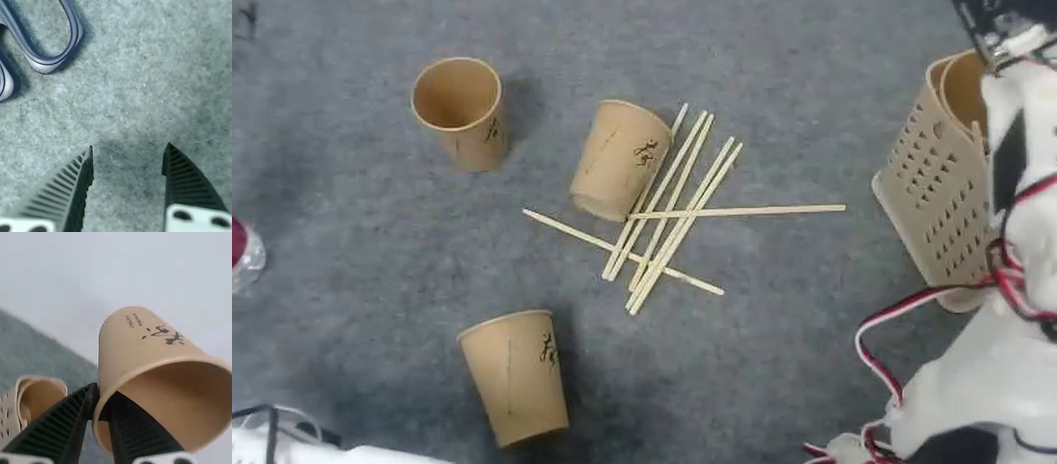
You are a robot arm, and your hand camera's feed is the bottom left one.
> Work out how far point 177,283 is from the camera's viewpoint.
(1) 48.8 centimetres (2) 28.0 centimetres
1
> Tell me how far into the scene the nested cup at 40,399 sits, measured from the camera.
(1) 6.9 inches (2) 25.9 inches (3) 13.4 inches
3
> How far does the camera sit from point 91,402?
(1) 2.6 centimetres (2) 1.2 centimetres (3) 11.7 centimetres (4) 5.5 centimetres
3
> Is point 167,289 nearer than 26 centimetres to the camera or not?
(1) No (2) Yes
1
